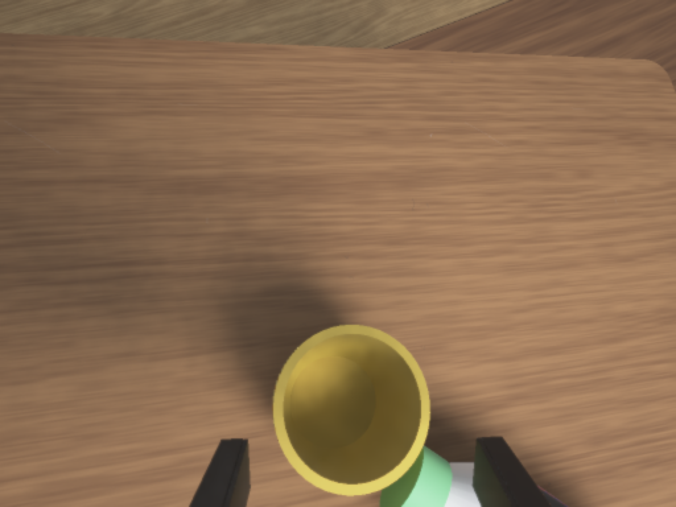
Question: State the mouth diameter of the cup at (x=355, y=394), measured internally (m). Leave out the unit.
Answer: 0.052

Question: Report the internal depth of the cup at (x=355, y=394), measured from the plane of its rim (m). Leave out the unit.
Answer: 0.041

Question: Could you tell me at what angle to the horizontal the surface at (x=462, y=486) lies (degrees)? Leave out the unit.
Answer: 47

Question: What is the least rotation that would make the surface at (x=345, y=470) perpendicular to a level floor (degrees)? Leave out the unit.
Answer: 6

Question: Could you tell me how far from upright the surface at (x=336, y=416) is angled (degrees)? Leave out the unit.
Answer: 90

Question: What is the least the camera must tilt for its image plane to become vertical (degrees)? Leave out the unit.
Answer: 70

